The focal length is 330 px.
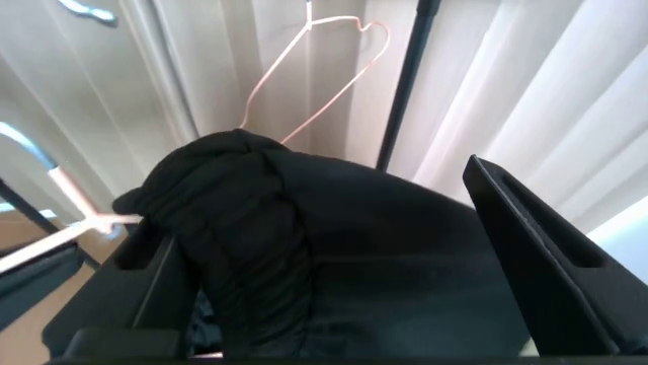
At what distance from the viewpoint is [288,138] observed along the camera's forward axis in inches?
36.46

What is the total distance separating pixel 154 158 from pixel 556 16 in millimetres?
1019

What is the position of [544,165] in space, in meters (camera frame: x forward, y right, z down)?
(0.968, 0.662, -0.052)

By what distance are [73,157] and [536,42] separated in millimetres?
1173

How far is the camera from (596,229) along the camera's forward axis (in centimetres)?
122.3

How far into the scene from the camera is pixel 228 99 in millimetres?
819

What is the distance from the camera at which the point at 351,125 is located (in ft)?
2.89

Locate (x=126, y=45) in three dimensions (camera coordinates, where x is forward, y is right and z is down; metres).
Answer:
(0.668, -0.408, -0.286)

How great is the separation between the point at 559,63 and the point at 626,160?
0.47 meters

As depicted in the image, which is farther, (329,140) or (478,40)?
(329,140)

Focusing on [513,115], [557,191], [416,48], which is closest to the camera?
[416,48]

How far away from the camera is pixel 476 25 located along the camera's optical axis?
645mm

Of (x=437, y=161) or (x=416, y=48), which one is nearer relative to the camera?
(x=416, y=48)

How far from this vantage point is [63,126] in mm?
805

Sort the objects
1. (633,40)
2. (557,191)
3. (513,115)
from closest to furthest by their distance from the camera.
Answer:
(633,40)
(513,115)
(557,191)

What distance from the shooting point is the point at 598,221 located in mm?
1181

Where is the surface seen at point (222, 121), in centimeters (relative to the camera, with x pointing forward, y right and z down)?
(87.5, -27.0, -16.6)

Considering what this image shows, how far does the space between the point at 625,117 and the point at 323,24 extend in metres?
0.78

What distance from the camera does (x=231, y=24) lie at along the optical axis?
2.176 feet

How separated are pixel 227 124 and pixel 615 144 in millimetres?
1056

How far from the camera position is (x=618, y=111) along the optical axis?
789 mm

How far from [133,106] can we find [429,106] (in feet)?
2.40

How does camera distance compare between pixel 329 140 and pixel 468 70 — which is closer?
pixel 468 70
